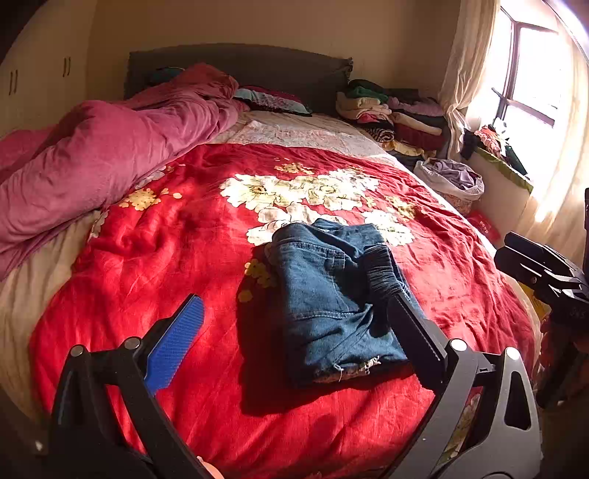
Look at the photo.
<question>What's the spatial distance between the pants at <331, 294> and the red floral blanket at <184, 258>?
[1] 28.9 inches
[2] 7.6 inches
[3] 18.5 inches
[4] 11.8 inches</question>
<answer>[2] 7.6 inches</answer>
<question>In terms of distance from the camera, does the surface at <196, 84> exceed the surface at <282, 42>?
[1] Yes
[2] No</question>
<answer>[2] No</answer>
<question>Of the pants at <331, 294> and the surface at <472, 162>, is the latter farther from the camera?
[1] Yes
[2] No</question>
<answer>[1] Yes</answer>
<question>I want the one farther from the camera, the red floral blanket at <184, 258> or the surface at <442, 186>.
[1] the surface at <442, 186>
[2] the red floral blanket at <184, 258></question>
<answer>[1] the surface at <442, 186></answer>
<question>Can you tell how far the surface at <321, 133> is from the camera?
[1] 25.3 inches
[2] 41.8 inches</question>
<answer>[2] 41.8 inches</answer>
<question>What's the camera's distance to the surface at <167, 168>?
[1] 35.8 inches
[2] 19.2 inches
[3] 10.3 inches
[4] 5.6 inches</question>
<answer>[2] 19.2 inches</answer>
